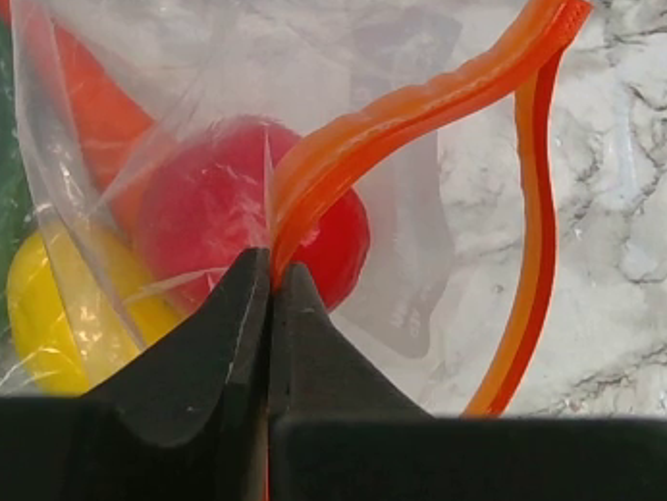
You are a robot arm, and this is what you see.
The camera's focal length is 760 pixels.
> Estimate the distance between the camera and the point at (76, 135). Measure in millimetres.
around 302 millimeters
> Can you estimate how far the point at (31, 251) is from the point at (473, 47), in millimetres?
around 224 millimeters
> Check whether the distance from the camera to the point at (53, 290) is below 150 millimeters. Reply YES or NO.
NO
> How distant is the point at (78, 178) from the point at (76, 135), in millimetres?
around 20 millimeters
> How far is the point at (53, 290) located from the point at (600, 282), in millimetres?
around 256 millimeters
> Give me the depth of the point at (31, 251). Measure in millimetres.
around 286 millimeters
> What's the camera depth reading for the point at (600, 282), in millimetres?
around 379 millimeters
